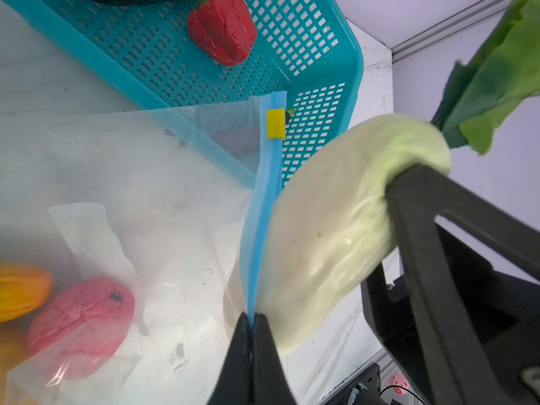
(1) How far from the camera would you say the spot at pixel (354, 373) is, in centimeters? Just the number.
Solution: 50.8
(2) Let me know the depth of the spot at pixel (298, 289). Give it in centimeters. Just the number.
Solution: 9.1
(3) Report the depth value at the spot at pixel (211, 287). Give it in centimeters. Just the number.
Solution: 29.7
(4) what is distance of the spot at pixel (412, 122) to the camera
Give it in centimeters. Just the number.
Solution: 8.9
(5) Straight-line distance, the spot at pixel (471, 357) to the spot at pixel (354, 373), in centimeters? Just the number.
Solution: 54.4
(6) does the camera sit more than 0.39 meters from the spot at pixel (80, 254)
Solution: no
